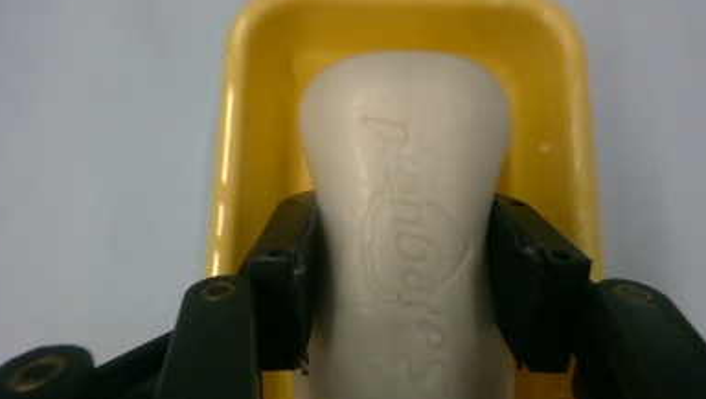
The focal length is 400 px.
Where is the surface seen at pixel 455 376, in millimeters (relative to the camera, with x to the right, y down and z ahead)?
(18, 32, 71)

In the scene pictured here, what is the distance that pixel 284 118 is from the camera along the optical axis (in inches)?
4.78

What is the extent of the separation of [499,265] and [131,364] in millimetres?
66

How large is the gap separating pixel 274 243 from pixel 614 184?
12.1cm

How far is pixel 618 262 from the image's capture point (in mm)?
129

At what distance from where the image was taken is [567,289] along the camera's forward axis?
0.216 ft

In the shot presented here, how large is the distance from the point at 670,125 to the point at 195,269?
16.9 centimetres

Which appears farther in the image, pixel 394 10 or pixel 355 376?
pixel 394 10

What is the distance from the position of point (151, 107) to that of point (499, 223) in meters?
0.120

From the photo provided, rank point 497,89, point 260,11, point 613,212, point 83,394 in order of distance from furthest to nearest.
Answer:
point 613,212
point 260,11
point 497,89
point 83,394

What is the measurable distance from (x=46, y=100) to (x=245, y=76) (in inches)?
3.33

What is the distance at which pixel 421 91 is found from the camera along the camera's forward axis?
76mm

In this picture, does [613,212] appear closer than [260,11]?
No

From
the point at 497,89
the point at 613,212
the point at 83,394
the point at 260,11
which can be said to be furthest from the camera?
the point at 613,212

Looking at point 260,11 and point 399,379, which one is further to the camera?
point 260,11

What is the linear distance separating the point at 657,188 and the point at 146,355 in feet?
0.511

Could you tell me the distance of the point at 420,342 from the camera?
0.070m

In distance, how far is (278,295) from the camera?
0.067 m

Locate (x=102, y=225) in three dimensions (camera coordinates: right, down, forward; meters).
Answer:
(-0.082, 0.008, 0.131)

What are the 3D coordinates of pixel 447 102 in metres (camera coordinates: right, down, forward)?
(0.018, -0.018, 0.076)

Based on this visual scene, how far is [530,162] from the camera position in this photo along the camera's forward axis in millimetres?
112

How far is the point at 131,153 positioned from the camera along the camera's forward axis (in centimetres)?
13.5

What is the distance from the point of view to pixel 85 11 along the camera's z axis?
144 millimetres
